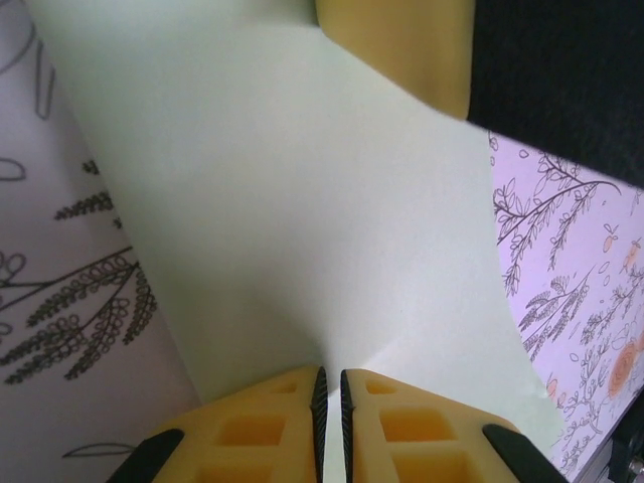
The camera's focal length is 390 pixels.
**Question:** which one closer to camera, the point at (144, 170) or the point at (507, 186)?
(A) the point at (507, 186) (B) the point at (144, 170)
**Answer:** (B)

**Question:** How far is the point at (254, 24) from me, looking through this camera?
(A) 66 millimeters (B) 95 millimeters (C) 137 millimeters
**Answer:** (A)

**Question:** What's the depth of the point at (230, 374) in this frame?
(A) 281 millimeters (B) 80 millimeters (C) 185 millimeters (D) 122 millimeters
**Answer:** (B)

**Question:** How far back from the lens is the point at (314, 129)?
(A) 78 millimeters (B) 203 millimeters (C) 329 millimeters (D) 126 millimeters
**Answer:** (A)

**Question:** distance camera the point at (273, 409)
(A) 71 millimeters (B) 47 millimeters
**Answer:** (A)

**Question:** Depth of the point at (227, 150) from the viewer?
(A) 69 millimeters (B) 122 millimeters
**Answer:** (A)

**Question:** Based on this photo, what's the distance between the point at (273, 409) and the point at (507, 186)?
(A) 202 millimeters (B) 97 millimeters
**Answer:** (B)

